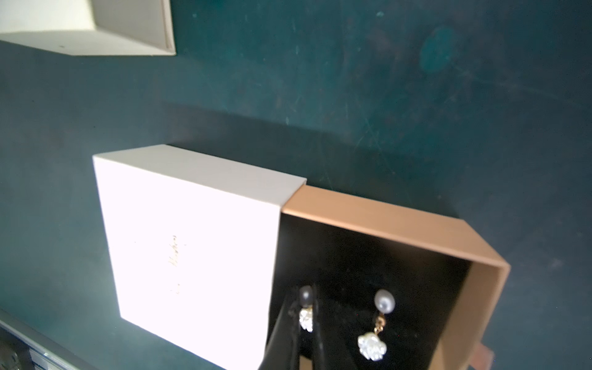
the jewelry box seen at (192,249) observed depth: 10 centimeters.
sensor-to-spot at pixel (79,96) distance: 14 centimeters.
estimated depth of the spot at pixel (71,288): 21 centimeters.
d(the jewelry box seen at (192,249), the spot at pixel (145,267)): 4 centimeters.
